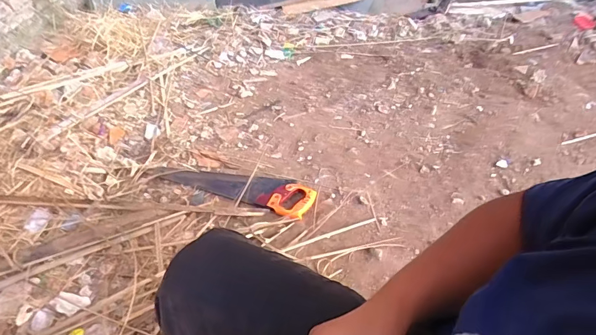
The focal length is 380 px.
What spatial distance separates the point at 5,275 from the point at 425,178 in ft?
3.70

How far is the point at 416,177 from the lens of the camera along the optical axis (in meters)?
1.18

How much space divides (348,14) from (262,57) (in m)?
0.60

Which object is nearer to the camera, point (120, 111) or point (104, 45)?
point (120, 111)

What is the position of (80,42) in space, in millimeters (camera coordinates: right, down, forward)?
(-963, -556, 1706)

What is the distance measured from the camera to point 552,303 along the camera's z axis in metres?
0.25

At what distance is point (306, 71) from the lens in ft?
5.54

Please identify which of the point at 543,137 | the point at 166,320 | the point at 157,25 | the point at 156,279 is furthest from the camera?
the point at 157,25

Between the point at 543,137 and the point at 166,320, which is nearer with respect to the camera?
the point at 166,320

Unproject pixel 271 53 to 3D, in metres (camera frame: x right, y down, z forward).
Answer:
(-0.118, -0.515, 1.734)

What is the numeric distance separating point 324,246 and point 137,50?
49.09 inches

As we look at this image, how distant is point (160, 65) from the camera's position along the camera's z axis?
1.64m

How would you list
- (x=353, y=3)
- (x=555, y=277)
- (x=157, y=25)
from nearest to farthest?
(x=555, y=277) < (x=157, y=25) < (x=353, y=3)

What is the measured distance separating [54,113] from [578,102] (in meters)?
1.93

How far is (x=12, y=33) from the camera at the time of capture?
5.389 ft

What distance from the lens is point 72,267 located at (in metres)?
0.95

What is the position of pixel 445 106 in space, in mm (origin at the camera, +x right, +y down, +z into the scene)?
(562, -230, 1460)

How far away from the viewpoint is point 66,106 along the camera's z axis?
137.4cm

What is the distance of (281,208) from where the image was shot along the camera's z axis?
108.4 cm

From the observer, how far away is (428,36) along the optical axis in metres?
1.89

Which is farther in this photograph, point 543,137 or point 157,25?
point 157,25

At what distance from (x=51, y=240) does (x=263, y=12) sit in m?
1.49

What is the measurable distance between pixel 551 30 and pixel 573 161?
104.4cm
